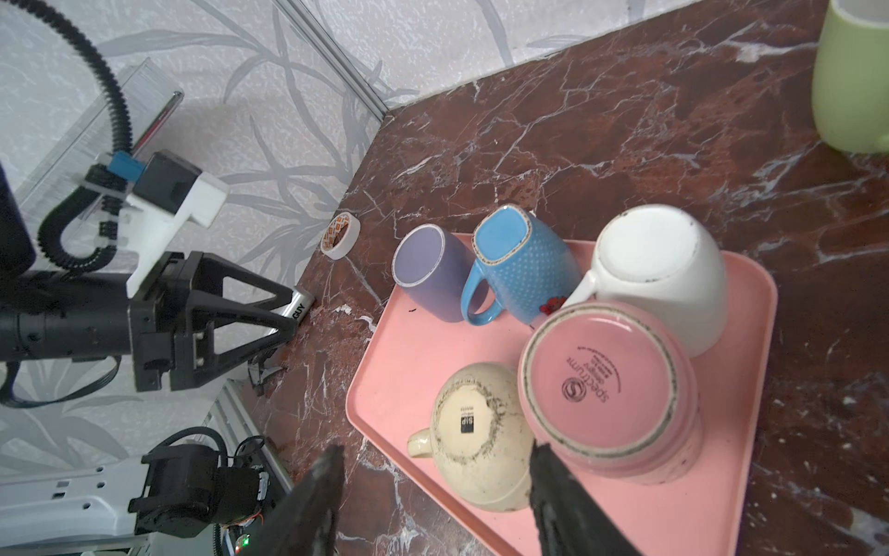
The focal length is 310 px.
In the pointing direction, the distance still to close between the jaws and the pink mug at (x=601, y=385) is 61 millimetres.
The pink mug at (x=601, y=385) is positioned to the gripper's right.
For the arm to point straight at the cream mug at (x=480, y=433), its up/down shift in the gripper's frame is 98 millimetres down.
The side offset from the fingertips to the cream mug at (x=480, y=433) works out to 35 millimetres right.
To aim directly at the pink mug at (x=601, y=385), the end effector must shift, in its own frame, down.
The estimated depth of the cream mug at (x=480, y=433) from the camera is 216 millimetres.
